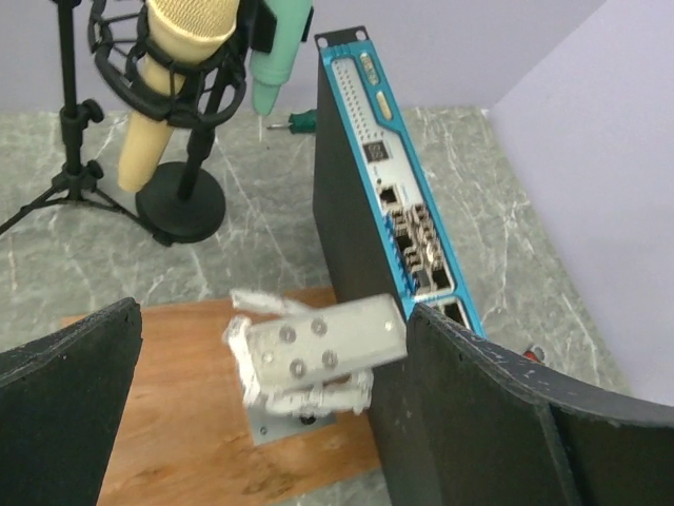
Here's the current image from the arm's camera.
[request] Check whether the distance from the camera to the grey-white bracket located at <325, 354> is below 12 centimetres.
[reply] no
[request] Check whether the distance from the camera to the small tripod stand located at <70, 179> is below 100 centimetres.
[reply] yes
[request] Check whether the distance from the camera to the round-base stand located at <182, 203> is below 30 centimetres.
[reply] no
[request] Check whether the distance from the camera to pixel <373, 330> is below 10 centimetres.
[reply] no
[request] Check whether the distance from the camera to pixel <415, 448> is below 80 centimetres.
[reply] yes
[request] Check whether the distance from the camera to pixel <561, 349> is below 60 centimetres.
[reply] no
[request] I wonder if pixel <490, 460> is further away from the camera than pixel <562, 256>.
[reply] no
